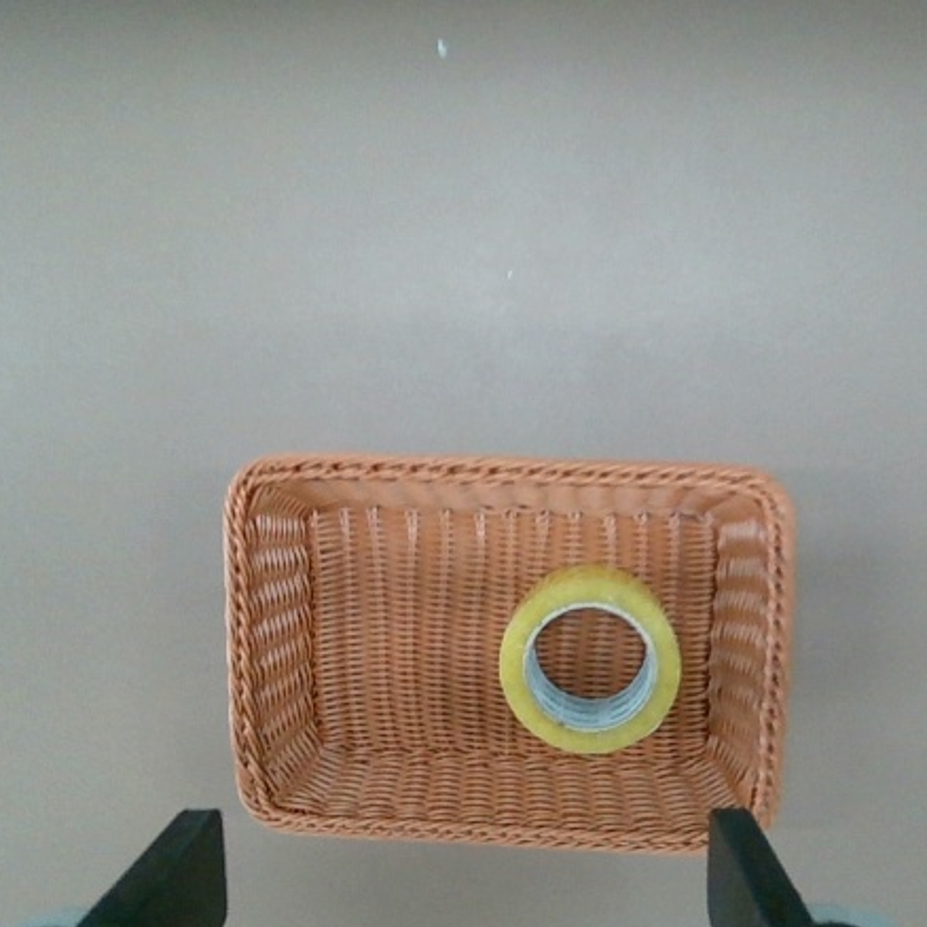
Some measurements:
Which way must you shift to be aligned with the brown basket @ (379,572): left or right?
left

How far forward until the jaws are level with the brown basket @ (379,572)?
about 15.4in

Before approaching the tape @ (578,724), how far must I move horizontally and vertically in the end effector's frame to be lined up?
right 1.8in, down 3.9in

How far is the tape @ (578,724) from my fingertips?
about 14.2in

